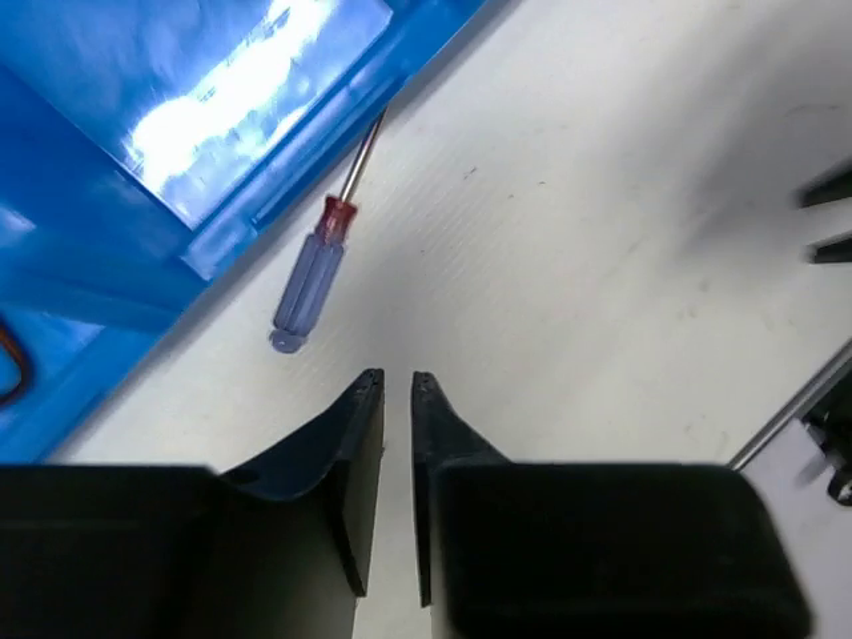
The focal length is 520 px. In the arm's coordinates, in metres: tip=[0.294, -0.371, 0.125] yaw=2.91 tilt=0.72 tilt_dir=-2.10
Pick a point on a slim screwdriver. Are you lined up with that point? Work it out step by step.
Slim screwdriver: pixel (309, 285)
Where the gripper would land if lowered straight down: (352, 317)
Gap right in the image ≈ -0.019 m
Gap up in the image ≈ 0.016 m
Image right, in the arm's axes = (cos(yaw), sin(yaw)) = (cos(2.91), sin(2.91)) = (-0.973, 0.230)
Image up, in the arm's axes = (-sin(yaw), cos(yaw)) = (-0.230, -0.973)
Move = gap right × image right + gap up × image up = -0.019 × (-0.973, 0.230) + 0.016 × (-0.230, -0.973) = (0.015, -0.020) m
New position = tip + move = (0.294, -0.371) + (0.015, -0.020) = (0.309, -0.391) m
Length of the move = √(0.015² + (-0.020)²) = 0.025 m
Lined up (within 0.02 m)? 0.025 ≥ 0.02, so no
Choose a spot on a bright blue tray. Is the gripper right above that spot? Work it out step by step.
Bright blue tray: pixel (167, 123)
Where the gripper would land if lowered straight down: (352, 317)
Gap right in the image ≈ -0.073 m
Gap up in the image ≈ 0.084 m
Image right, in the arm's axes = (cos(yaw), sin(yaw)) = (cos(2.91), sin(2.91)) = (-0.973, 0.230)
Image up, in the arm's axes = (-sin(yaw), cos(yaw)) = (-0.230, -0.973)
Move = gap right × image right + gap up × image up = -0.073 × (-0.973, 0.230) + 0.084 × (-0.230, -0.973) = (0.052, -0.099) m
New position = tip + move = (0.294, -0.371) + (0.052, -0.099) = (0.346, -0.470) m
Length of the move = √(0.052² + (-0.099)²) = 0.112 m
Lined up (within 0.02 m)? 0.112 ≥ 0.02, so no
